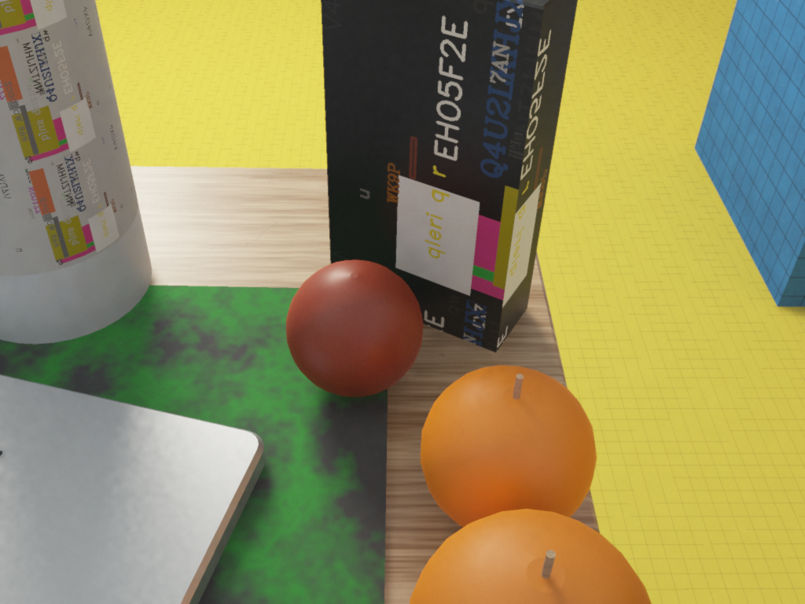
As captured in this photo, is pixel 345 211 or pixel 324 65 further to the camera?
pixel 345 211

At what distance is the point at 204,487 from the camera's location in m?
0.319

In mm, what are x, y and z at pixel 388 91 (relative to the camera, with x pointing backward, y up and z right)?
(-341, 83, -5)

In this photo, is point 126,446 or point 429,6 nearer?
point 429,6

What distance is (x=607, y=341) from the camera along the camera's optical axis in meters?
1.534

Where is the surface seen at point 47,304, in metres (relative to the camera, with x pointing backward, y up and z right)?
(-0.376, -0.001, -0.155)

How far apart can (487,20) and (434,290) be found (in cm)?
13.1

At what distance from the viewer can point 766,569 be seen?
1.197 meters

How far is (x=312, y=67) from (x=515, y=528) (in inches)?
86.04

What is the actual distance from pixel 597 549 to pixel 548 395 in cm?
6.5

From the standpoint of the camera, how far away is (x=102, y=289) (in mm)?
387

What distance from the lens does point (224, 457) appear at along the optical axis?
330 millimetres

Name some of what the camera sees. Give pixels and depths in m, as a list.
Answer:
- ball (354,328): 0.332 m

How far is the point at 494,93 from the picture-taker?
0.317 meters

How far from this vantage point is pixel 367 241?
0.396m

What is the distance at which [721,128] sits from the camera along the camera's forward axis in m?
1.878

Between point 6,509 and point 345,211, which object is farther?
point 345,211

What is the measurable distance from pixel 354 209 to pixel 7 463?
176 millimetres
